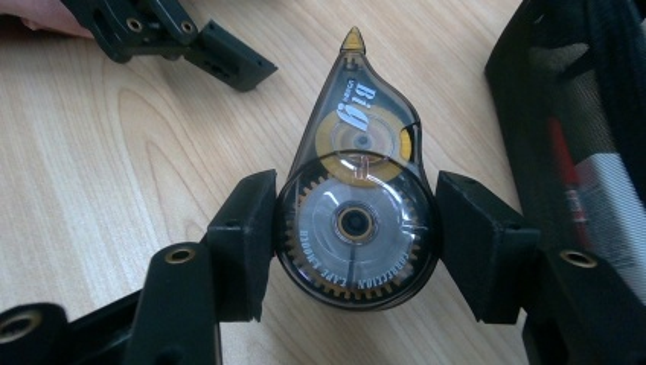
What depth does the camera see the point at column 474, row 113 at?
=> Approximately 18.4cm.
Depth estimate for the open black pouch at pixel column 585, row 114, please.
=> That's 11.5cm.
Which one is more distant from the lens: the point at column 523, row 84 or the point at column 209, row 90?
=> The point at column 209, row 90 is farther.
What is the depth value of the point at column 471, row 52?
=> Its depth is about 20.4cm.
